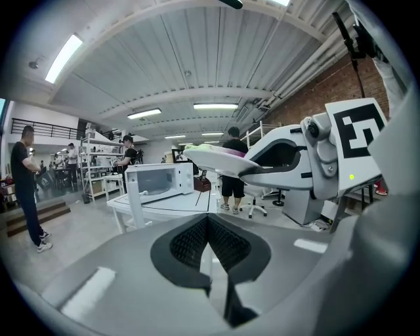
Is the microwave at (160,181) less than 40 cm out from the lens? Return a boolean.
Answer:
false
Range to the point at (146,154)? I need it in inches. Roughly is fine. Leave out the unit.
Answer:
169
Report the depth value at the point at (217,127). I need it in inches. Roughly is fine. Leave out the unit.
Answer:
172
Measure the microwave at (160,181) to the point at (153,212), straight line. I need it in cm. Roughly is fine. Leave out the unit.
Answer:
41
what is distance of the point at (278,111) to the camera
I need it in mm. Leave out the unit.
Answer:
2204
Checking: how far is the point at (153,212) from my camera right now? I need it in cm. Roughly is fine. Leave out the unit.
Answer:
47
